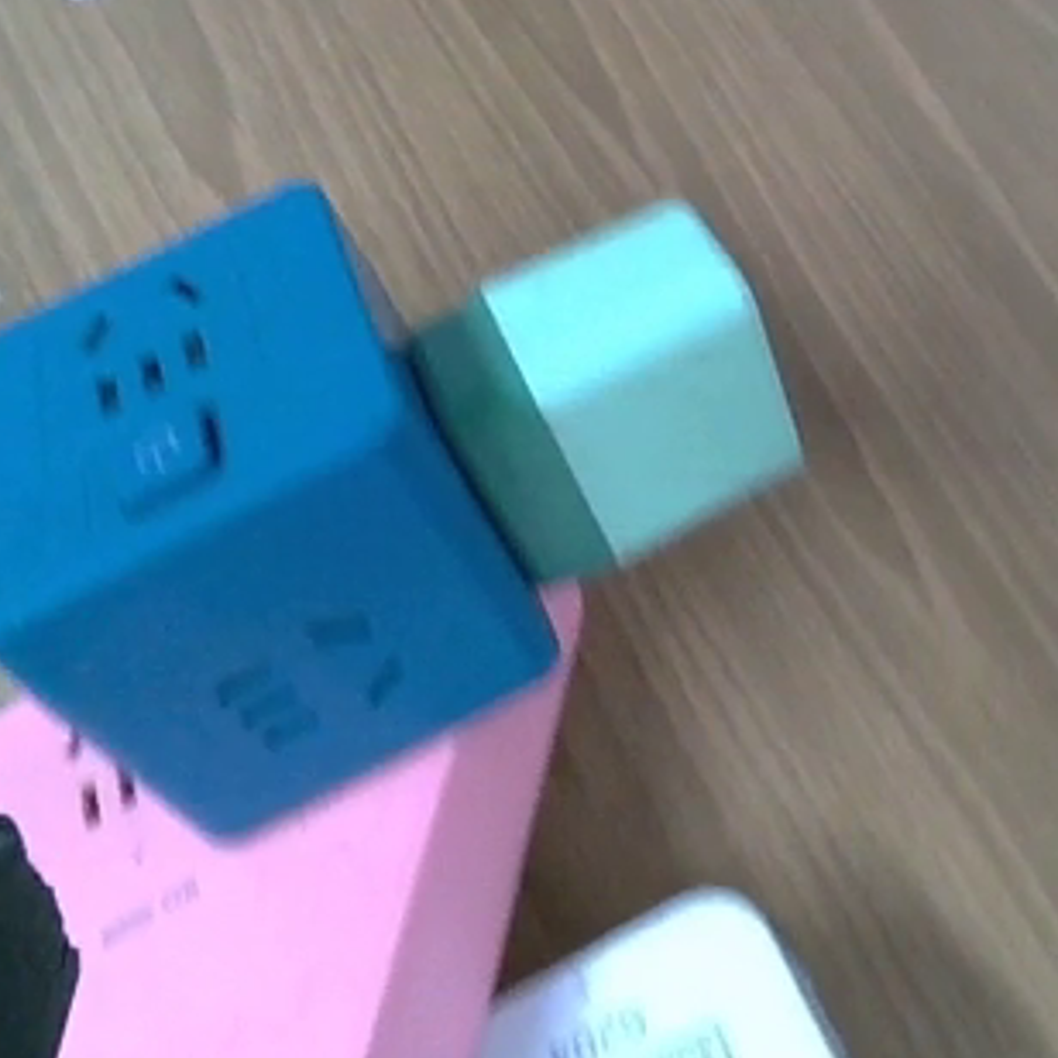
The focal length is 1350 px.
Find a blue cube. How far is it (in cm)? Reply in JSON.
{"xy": [235, 558], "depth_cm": 15.9}
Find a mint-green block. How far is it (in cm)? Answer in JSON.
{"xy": [609, 400], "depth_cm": 17.7}
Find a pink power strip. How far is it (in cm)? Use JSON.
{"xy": [279, 1011], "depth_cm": 17.4}
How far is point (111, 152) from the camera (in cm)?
30.0
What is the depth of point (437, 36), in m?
0.297
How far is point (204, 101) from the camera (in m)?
0.301
